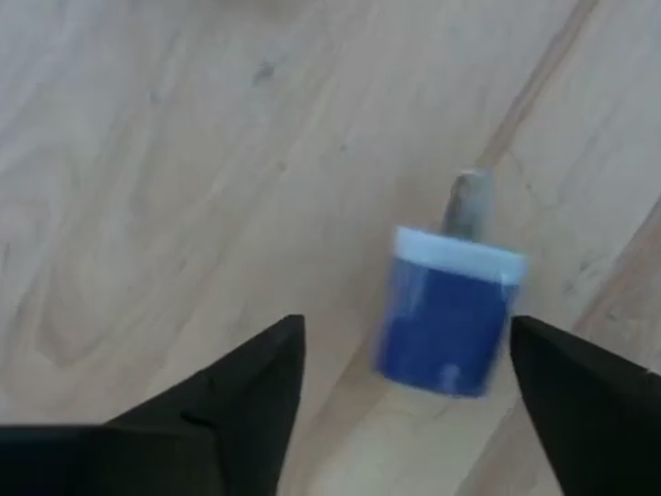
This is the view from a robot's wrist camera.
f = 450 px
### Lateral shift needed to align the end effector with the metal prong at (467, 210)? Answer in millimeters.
16 mm right.

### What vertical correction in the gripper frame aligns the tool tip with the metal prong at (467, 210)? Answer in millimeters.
26 mm up.

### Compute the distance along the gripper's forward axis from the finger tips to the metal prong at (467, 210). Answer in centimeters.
1.6 cm.

